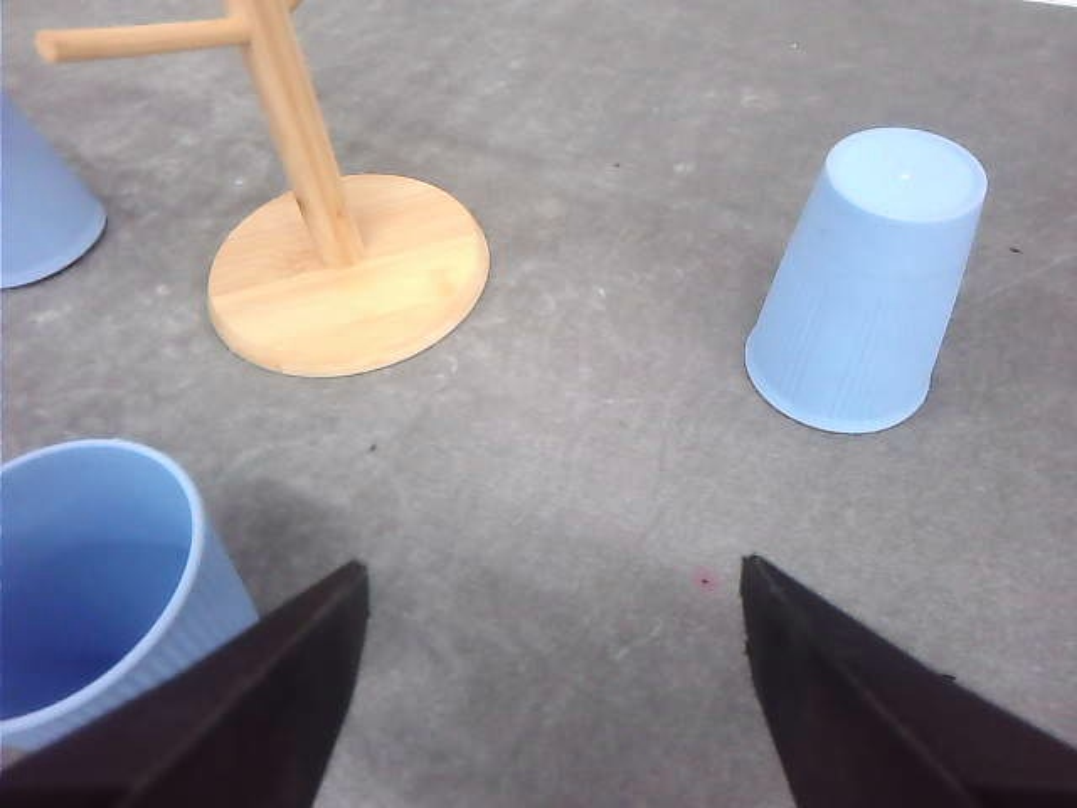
The estimate for the length of the blue cup at [843, 345] is 5in.
